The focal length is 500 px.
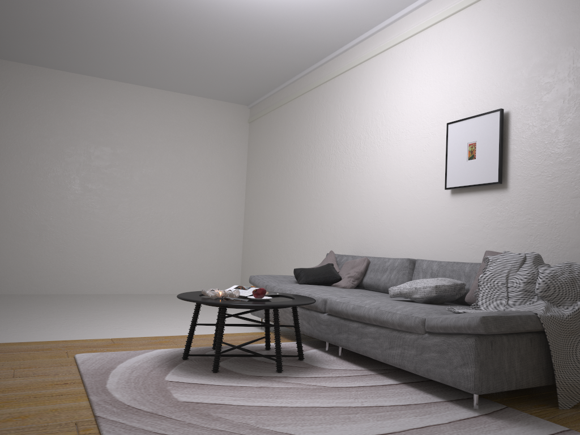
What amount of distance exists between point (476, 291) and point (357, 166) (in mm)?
2653

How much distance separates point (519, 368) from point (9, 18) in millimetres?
6146

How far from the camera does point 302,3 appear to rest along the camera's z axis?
4.96m

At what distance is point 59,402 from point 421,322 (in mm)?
1897

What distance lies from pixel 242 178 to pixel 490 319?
6503mm

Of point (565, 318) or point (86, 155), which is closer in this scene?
point (565, 318)

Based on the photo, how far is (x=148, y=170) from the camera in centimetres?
781

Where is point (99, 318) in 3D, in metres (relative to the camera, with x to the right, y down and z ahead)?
(-2.15, 1.02, 5.14)

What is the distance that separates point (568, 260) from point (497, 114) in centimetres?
123

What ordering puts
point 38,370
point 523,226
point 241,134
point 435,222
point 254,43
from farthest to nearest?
point 241,134, point 254,43, point 435,222, point 523,226, point 38,370

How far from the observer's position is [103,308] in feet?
19.1

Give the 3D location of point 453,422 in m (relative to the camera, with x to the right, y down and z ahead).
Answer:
(0.67, 0.95, 2.34)

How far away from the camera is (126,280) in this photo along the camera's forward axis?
24.9 feet

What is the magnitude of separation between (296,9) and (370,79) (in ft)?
3.54

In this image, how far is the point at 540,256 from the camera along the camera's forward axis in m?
3.10

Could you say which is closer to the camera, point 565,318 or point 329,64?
point 565,318

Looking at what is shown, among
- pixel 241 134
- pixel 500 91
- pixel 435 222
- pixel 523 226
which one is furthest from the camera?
pixel 241 134

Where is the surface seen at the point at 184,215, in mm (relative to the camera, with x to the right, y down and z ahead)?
(-2016, -41, 8048)

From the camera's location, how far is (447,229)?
4.30 meters

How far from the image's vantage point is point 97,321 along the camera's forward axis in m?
4.91

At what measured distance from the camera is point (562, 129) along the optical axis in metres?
3.42

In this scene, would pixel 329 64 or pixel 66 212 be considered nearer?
pixel 329 64

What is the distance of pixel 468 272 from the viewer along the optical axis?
3.64m
